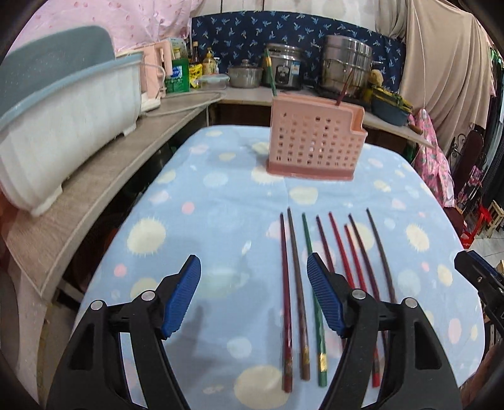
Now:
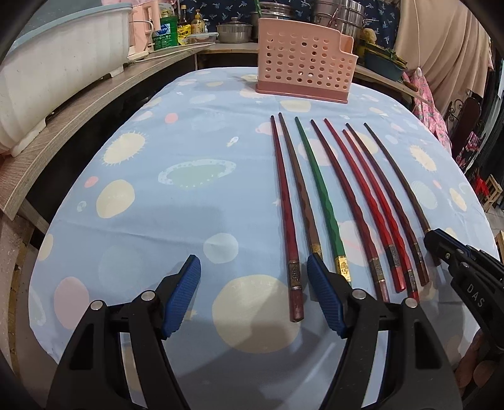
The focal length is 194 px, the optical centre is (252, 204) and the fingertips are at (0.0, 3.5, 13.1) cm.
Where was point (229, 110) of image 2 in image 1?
[242, 203]
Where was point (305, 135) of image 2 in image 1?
[309, 237]
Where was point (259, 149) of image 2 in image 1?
[269, 258]
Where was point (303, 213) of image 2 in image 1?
[300, 321]
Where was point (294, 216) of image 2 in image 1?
[292, 323]
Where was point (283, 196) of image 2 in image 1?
[285, 309]
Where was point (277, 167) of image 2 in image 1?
[283, 281]
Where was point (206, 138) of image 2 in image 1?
[222, 242]
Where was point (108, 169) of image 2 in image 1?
[135, 260]
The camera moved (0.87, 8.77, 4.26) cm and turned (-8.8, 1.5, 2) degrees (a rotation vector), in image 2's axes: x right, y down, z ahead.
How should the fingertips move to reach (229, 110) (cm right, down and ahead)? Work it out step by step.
In image 1: (242, 203)
Lens distortion: too large to triangulate
Depth ≈ 25.6 cm
Right of the camera ≈ -3.4 cm
Down from the camera ≈ -13.6 cm
Offset = (right, down, depth) - fingertips = (-3.4, -13.6, 25.6) - (0.0, 3.5, 13.1) = (-3.4, -17.1, 12.5) cm
Between the fingers? no
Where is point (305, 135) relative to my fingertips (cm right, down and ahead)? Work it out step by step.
In image 1: (309, 237)
Lens distortion: too large to triangulate
Depth ≈ 21.8 cm
Right of the camera ≈ 6.4 cm
Down from the camera ≈ -8.3 cm
Offset = (right, down, depth) - fingertips = (6.4, -8.3, 21.8) - (0.0, 3.5, 13.1) = (6.4, -11.8, 8.7) cm
Between the fingers? no
